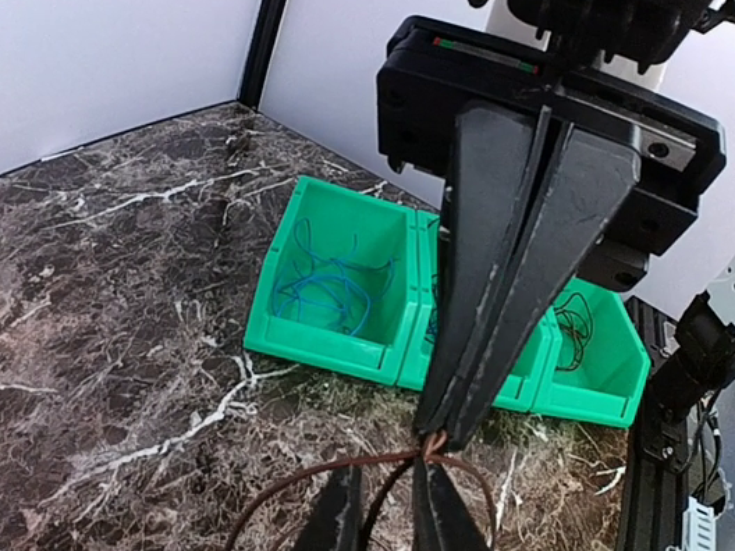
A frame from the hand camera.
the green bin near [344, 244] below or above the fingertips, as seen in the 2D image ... above
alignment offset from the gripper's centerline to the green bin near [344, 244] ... left 4 centimetres, then down 12 centimetres
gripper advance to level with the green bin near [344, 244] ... 38 centimetres
